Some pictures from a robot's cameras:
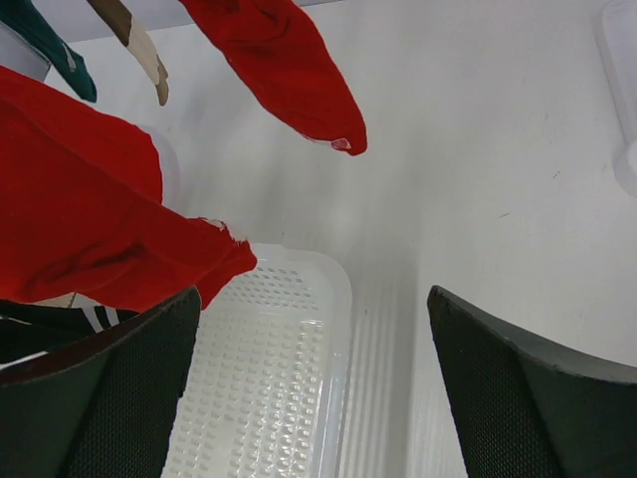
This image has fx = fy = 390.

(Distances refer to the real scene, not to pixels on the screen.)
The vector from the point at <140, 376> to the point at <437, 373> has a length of 30.1 cm.
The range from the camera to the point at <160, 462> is 11.1 cm.
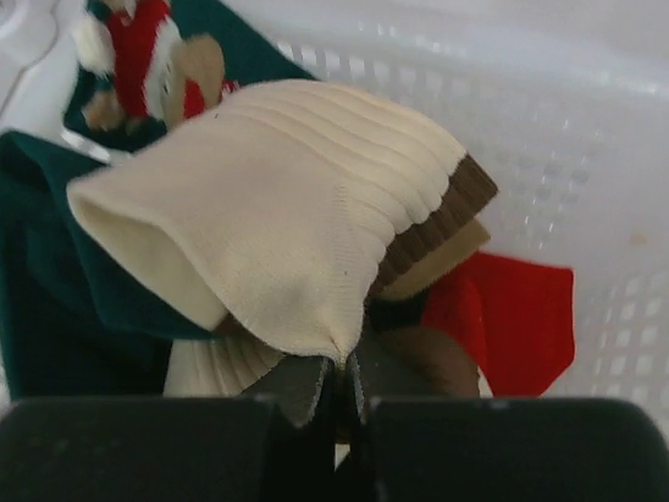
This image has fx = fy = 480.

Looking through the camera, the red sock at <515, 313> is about 20.3 cm away.
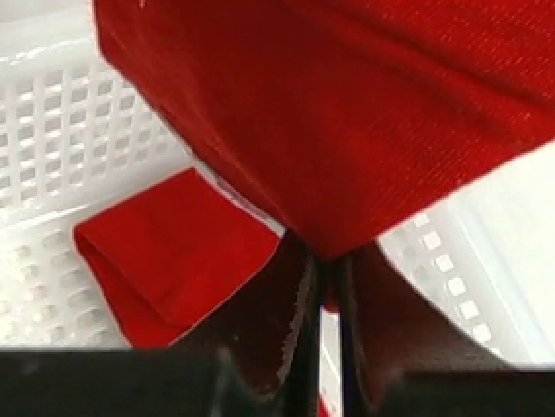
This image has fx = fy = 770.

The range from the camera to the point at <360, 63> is 9.3 cm.
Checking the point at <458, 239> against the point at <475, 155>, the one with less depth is the point at <475, 155>.
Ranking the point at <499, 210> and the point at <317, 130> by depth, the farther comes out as the point at <499, 210>.
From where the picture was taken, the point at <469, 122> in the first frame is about 41.8 cm away.
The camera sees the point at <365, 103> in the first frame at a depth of 46.8 cm.
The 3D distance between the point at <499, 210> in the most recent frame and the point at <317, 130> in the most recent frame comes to 36.7 cm.
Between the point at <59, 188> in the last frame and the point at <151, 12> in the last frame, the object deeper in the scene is the point at <59, 188> in the last frame.
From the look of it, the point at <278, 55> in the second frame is 17.9 cm from the camera.
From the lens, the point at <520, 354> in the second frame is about 19.8 cm away.
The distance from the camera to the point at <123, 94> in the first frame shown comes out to 61.6 cm.
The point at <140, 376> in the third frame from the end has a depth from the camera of 9.8 cm.
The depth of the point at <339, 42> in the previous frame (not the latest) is 17.7 cm.
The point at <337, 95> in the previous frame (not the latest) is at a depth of 14.2 cm.
